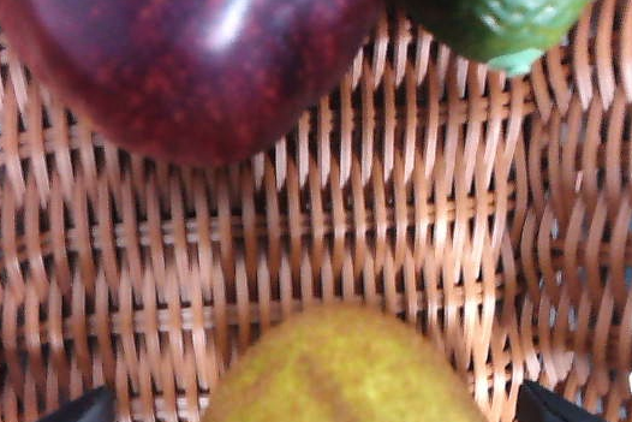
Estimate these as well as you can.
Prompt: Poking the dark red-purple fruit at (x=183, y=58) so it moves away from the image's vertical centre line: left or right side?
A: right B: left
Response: A

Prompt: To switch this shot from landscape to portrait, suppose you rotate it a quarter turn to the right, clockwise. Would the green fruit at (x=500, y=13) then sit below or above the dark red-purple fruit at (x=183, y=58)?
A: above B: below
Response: B

